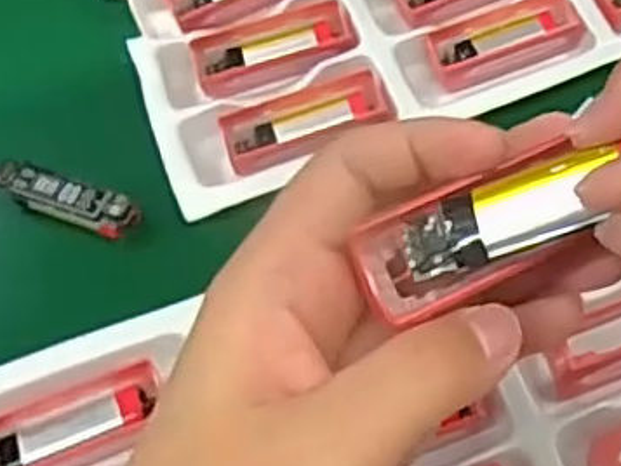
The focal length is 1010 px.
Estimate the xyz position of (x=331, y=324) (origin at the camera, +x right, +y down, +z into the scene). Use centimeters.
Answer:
(0.6, 2.2, 25.7)

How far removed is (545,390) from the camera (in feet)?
1.396

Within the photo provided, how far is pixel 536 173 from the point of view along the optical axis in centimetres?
23.6

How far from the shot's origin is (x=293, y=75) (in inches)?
20.51

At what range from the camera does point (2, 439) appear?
1.441 ft

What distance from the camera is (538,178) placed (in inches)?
9.29

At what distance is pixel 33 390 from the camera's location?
1.489 ft

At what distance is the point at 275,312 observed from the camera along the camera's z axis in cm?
24.9

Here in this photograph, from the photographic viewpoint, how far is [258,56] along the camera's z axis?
53.0cm

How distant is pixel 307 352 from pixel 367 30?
0.987 ft

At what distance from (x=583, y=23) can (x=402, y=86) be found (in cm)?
10.3

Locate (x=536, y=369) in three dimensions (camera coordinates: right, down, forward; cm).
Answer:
(9.6, 5.8, 42.9)

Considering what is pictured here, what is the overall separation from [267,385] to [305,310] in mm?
21

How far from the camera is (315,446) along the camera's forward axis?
0.230 metres

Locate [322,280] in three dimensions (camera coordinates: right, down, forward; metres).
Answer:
(0.004, 0.011, 0.257)

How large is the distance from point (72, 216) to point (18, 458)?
0.117m
